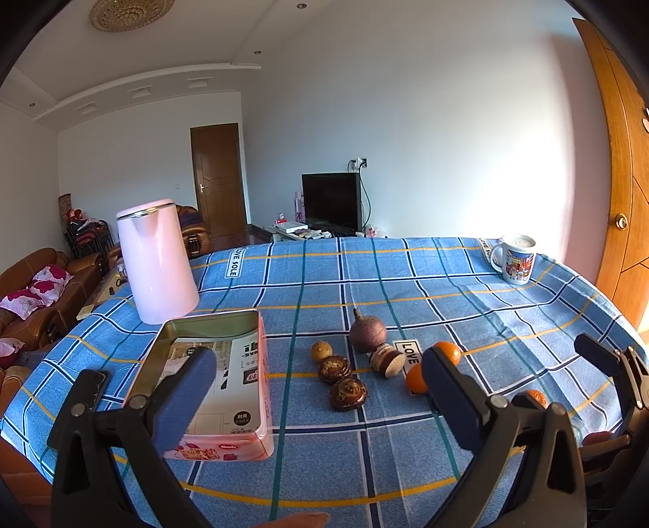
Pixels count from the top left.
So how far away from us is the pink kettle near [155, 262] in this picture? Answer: 0.365 m.
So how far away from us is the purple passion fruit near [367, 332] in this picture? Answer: 0.294 m.
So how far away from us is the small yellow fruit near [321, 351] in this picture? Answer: 0.292 m.
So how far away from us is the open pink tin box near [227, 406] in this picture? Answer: 0.235 m.
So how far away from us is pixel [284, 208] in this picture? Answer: 3.140 m.
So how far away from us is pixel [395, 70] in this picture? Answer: 1.163 m.
